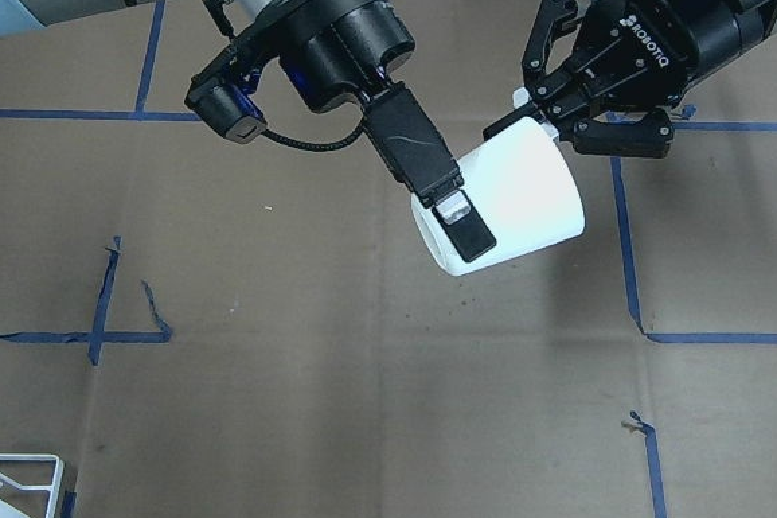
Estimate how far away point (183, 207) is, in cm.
90.6
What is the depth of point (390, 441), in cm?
80.4
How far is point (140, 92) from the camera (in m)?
0.98
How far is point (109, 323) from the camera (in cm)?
84.8
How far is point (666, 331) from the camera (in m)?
0.87
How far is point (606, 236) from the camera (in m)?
0.92
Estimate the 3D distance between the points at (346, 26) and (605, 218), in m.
0.47
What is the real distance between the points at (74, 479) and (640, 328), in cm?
50.7
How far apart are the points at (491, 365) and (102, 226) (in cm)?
39.4
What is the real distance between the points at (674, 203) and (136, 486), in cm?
56.2
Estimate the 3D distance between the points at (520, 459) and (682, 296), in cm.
22.3
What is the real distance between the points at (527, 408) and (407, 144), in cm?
40.8
